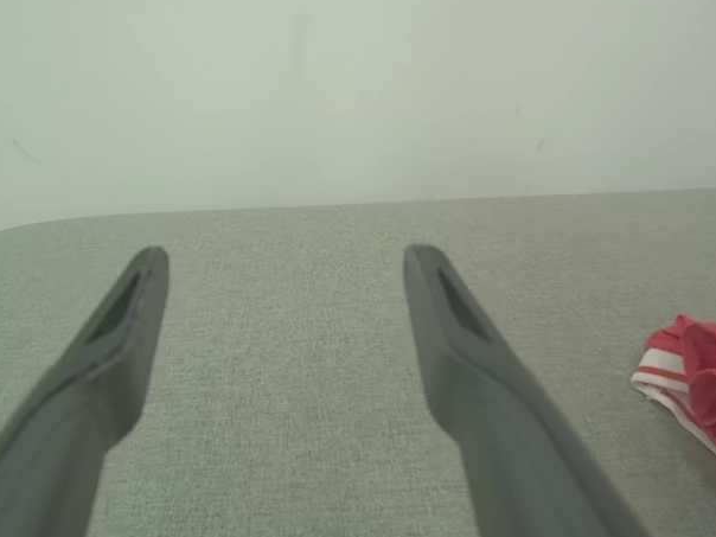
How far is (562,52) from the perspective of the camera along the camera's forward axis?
0.628m

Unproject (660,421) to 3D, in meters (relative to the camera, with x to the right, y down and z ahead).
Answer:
(0.134, 0.068, 0.278)

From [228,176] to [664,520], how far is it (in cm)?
52.8

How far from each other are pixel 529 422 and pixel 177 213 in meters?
0.462

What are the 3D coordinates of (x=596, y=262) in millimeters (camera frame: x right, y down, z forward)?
(153, -4, 395)

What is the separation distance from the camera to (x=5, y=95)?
1.896 feet

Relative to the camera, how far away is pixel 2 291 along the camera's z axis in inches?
15.28

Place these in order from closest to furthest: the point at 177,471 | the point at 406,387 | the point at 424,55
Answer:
the point at 177,471, the point at 406,387, the point at 424,55

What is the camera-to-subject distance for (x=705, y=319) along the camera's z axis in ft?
1.120

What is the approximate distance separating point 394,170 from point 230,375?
0.421 meters

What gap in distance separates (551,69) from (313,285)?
418 millimetres

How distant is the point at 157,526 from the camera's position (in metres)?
0.226

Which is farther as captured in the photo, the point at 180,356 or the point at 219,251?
the point at 219,251

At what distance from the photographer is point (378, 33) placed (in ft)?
1.957

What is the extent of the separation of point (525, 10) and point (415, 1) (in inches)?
4.47

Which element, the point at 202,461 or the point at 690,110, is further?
the point at 690,110

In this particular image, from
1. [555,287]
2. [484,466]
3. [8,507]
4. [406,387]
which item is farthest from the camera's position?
[555,287]

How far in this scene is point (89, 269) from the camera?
409 millimetres

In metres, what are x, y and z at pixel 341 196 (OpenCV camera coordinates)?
(-0.019, -0.085, 0.672)

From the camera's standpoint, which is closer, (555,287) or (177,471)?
(177,471)

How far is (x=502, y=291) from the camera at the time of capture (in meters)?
0.363

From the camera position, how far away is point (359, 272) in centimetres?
38.5

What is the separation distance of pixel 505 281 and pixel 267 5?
1.261 feet
